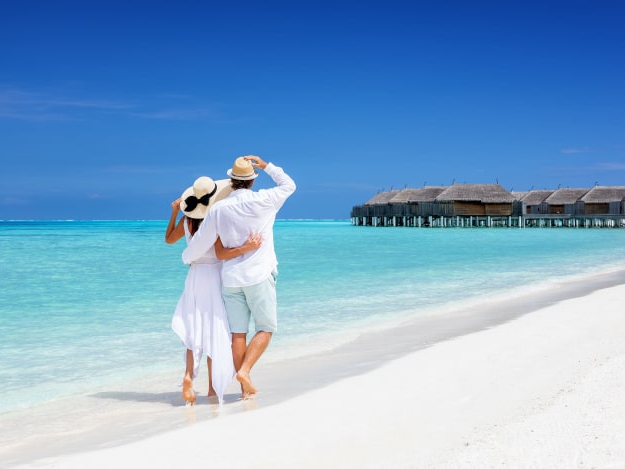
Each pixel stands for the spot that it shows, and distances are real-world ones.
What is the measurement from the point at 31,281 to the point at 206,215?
45.5ft

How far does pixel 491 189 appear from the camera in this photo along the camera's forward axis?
58.5 metres

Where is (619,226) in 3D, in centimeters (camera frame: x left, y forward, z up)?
(-2810, 6000, 73)

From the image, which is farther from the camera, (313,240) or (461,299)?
(313,240)

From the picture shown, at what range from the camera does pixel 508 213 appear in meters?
58.7

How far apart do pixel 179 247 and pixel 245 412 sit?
122 feet

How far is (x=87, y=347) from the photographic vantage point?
7282 mm

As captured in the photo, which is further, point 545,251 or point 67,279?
point 545,251

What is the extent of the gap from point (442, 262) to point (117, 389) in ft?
52.2

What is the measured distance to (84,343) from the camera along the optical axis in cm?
757

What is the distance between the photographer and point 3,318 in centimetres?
1004

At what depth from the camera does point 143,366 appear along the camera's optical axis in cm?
613

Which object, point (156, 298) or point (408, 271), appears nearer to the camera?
point (156, 298)

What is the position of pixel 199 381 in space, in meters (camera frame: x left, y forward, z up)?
(0.91, 5.34, -1.18)

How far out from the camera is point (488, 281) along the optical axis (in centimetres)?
1390

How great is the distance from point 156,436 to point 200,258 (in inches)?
42.2

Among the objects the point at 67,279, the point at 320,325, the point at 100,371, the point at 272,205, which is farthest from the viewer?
the point at 67,279

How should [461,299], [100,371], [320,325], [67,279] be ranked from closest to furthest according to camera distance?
1. [100,371]
2. [320,325]
3. [461,299]
4. [67,279]

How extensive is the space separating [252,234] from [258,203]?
0.62ft

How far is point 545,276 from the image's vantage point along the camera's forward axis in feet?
47.9

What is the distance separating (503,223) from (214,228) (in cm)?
6707

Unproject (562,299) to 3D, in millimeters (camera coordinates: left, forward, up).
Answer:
(-3630, 9529, -944)

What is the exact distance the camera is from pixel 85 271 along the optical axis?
1930 cm
